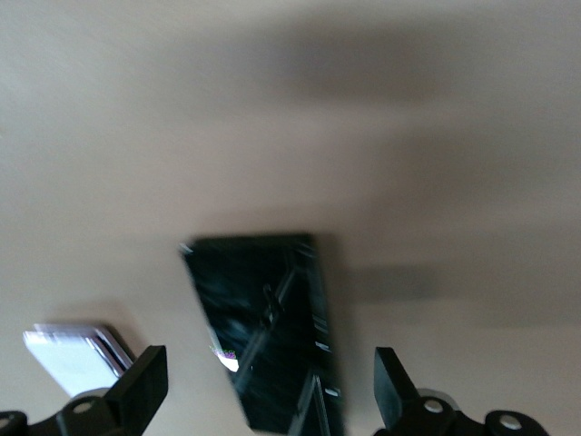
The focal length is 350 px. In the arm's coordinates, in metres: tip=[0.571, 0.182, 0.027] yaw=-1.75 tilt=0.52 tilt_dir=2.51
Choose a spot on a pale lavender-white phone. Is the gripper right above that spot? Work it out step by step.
Pale lavender-white phone: at (73, 356)
Where the gripper would land: (287, 307)
Error right in the picture ≈ -0.163 m
Error up in the picture ≈ -0.079 m
Picture right, in the arm's axes = (cos(yaw), sin(yaw)) = (cos(-1.75), sin(-1.75)) = (-0.178, -0.984)
Picture up, in the arm's axes = (-sin(yaw), cos(yaw)) = (0.984, -0.178)
Move = error right · picture right + error up · picture up = -0.163 · (-0.178, -0.984) + (-0.079) · (0.984, -0.178) = (-0.049, 0.174) m
Target = tip + move = (0.571, 0.182) + (-0.049, 0.174) = (0.522, 0.356) m
Distance to move = √((-0.049)² + 0.174²) = 0.181 m
Lined up (within 0.02 m)? 0.181 ≥ 0.02, so no
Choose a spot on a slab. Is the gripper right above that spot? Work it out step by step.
Slab: at (263, 327)
Where the gripper would land: (287, 307)
Error right in the picture ≈ -0.015 m
Error up in the picture ≈ -0.019 m
Picture right, in the arm's axes = (cos(yaw), sin(yaw)) = (cos(-1.75), sin(-1.75)) = (-0.178, -0.984)
Picture up, in the arm's axes = (-sin(yaw), cos(yaw)) = (0.984, -0.178)
Move = error right · picture right + error up · picture up = -0.015 · (-0.178, -0.984) + (-0.019) · (0.984, -0.178) = (-0.016, 0.018) m
Target = tip + move = (0.571, 0.182) + (-0.016, 0.018) = (0.555, 0.200) m
Distance to move = √((-0.016)² + 0.018²) = 0.024 m
Lined up (within 0.02 m)? 0.024 ≥ 0.02, so no
